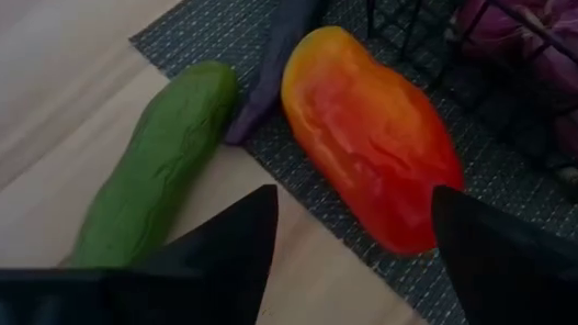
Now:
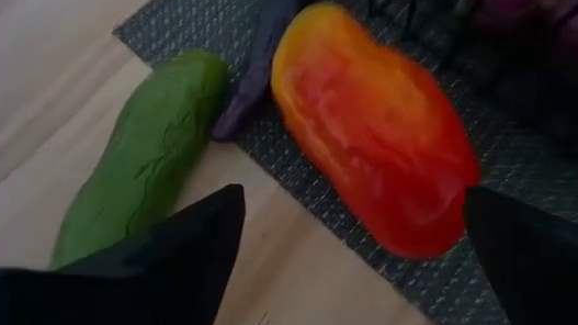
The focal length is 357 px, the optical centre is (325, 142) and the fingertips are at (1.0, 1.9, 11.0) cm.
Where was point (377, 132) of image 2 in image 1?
[378, 142]
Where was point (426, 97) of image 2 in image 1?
[419, 112]
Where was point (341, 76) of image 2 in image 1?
[346, 91]
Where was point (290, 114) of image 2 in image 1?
[299, 123]
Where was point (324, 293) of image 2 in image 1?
[322, 287]
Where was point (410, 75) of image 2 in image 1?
[406, 92]
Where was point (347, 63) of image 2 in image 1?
[351, 79]
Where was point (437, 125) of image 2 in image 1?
[429, 137]
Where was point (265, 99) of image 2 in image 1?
[274, 109]
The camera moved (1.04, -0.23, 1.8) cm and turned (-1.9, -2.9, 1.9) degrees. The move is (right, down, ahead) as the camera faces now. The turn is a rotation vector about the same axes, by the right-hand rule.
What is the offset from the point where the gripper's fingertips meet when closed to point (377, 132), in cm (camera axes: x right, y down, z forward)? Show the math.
In image 1: (378, 142)
Lens distortion: small
With the camera's turn undone = (378, 142) rotated by (1.9, 2.9, -1.9) degrees = (396, 128)
Disparity in x = 396 − 377 = 19 px
Pixels from centre = 396 − 325 = 71 px
Depth = (focal length × move right − pixels from centre × move ahead) / disparity = (357 × 1.04 − 71 × 1.8) / 19 = (371.28 − 127.8) / 19 = 243.48 / 19 = 12.8 cm
Right of the camera = (x − centre x) × depth / focal length = (377 − 325) × 12.8 / 357 = 1.9 cm
Down from the camera = (y − centre y) × depth / focal length = (132 − 142) × 12.8 / 357 = -0.4 cm
Offset = (right, down, depth) − fingertips = (1.9, -0.4, 12.8) − (1.0, 1.9, 11.0) = (0.9, -2.3, 1.8) cm
Between the fingers? no
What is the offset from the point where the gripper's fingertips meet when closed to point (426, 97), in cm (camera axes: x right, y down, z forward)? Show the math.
In image 1: (419, 112)
Lens distortion: small
With the camera's turn undone = (419, 112) rotated by (1.9, 2.9, -1.9) degrees = (438, 96)
Disparity in x = 438 − 426 = 12 px
Pixels from centre = 438 − 325 = 113 px
Depth = (focal length × move right − pixels from centre × move ahead) / disparity = (357 × 1.04 − 113 × 1.8) / 12 = (371.28 − 203.4) / 12 = 167.88 / 12 = 14.0 cm
Right of the camera = (x − centre x) × depth / focal length = (426 − 325) × 14.0 / 357 = 4.0 cm
Down from the camera = (y − centre y) × depth / focal length = (97 − 142) × 14.0 / 357 = -1.8 cm
Offset = (right, down, depth) − fingertips = (4.0, -1.8, 14.0) − (1.0, 1.9, 11.0) = (3.0, -3.7, 3.0) cm
Between the fingers? no
